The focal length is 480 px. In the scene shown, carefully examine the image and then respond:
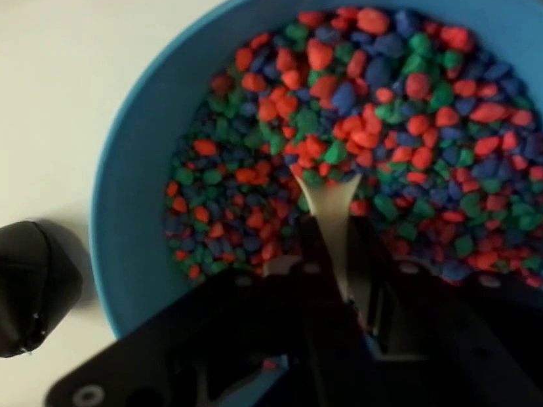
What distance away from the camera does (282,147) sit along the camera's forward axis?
17.1 centimetres

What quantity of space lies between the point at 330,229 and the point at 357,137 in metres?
0.032

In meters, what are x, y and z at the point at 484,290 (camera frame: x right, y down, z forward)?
(0.051, 0.021, 0.120)

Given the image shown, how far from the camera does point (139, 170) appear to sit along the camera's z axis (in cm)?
16.3

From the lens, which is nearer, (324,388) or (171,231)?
(324,388)

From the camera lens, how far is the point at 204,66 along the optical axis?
0.153 m

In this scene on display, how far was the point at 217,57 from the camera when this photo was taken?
0.499 feet

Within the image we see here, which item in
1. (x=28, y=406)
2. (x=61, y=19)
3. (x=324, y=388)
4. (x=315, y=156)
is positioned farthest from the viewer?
(x=28, y=406)

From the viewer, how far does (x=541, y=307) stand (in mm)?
114

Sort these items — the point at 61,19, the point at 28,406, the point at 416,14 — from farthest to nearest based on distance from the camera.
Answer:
the point at 28,406 → the point at 61,19 → the point at 416,14

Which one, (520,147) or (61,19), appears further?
(61,19)

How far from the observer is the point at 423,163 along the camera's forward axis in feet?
0.536

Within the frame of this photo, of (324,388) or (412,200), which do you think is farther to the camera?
(412,200)

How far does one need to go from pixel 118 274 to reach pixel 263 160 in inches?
2.65

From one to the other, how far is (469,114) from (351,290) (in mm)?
67

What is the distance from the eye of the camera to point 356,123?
0.160 m

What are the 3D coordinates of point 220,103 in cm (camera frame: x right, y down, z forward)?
(-1.8, -3.5, 16.8)

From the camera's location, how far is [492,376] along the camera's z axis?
83 mm

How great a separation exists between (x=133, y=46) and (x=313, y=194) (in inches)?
4.04

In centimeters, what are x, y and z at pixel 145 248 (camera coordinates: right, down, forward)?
(-4.7, 1.7, 17.8)

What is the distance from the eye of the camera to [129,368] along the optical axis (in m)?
0.089

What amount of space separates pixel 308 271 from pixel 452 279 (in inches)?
2.94
